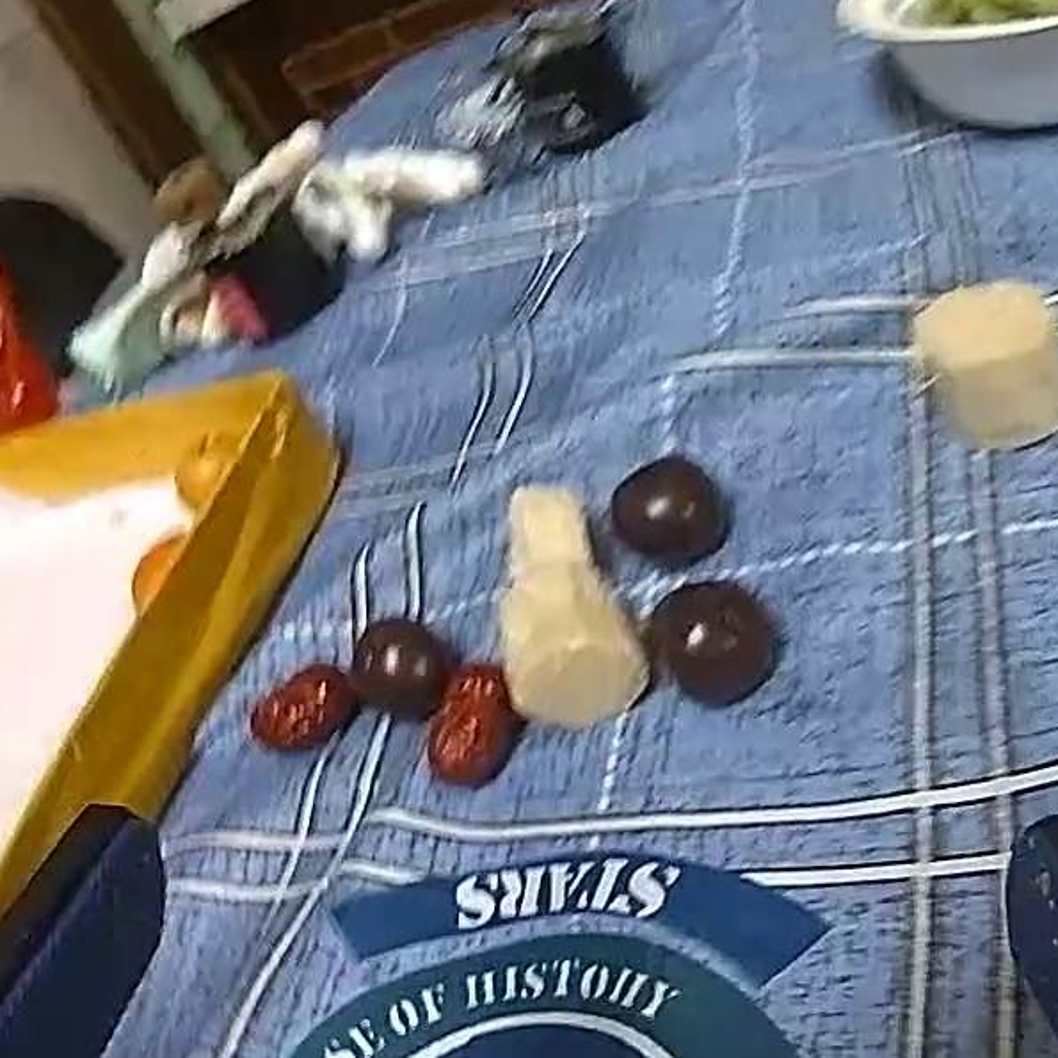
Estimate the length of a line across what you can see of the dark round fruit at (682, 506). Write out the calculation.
Physical size ≈ 2.7 cm
Opposite edges: (623, 543), (715, 486)
Size in pixels = sqrt((715 - 623)^2 + (543 - 486)^2) = 108 px
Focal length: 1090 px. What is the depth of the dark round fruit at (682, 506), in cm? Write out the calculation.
Depth = focal length * physical size / size in pixels = 1090 * 2.7 / 108 = 27.2 cm
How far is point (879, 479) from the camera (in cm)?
26.6
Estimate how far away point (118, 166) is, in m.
1.82
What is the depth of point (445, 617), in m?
0.30
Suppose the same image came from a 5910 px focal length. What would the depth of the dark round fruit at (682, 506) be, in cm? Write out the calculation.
Depth = focal length * physical size / size in pixels = 5910 * 2.7 / 108 = 147.8 cm
